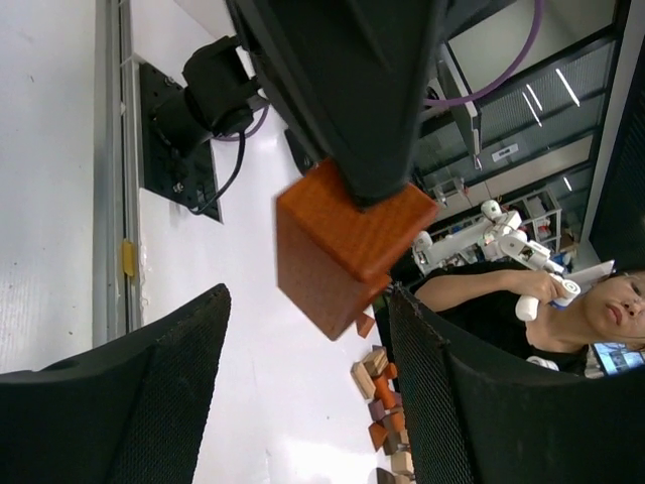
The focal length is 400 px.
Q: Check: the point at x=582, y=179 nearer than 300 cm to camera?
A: No.
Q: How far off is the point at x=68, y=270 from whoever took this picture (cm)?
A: 32.7 cm.
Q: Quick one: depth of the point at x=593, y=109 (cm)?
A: 398.7 cm.
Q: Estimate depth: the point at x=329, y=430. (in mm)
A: 564 mm.
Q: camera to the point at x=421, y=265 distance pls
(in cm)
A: 104.8 cm.
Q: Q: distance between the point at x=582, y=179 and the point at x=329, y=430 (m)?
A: 5.032 m.
